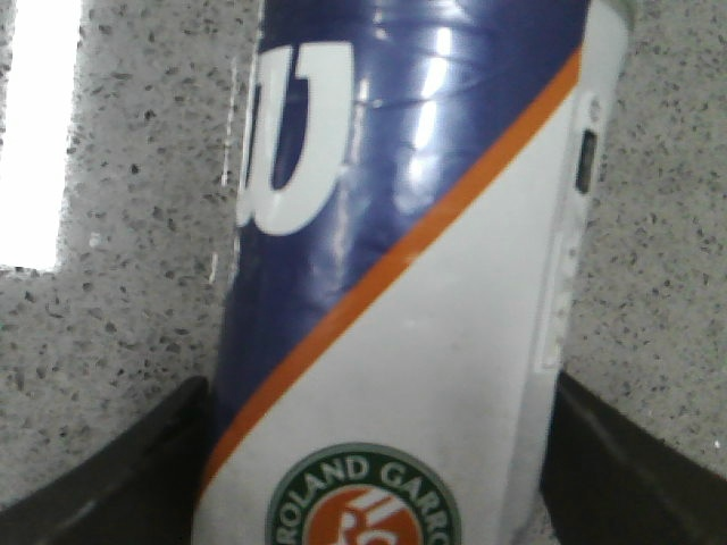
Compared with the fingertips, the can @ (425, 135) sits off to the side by 0.6 cm to the right.
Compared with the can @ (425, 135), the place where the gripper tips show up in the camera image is lower.
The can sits 7.3 cm from the camera.
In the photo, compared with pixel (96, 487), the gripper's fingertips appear higher.
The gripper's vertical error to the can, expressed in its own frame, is 6.0 cm up.
